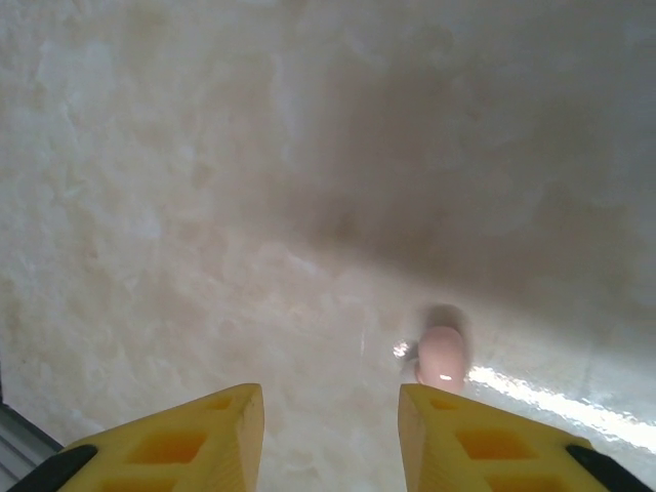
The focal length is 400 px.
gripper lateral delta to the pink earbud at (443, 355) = 3.7 centimeters to the right
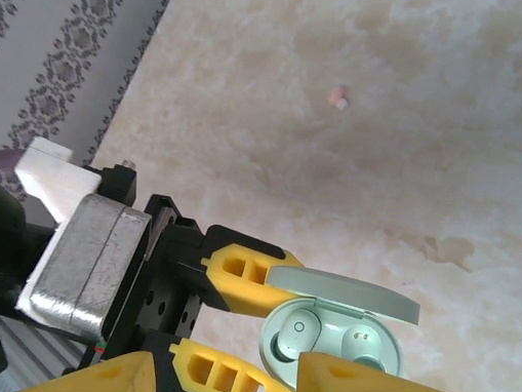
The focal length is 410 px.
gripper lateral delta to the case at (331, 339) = 4.5 centimeters to the right
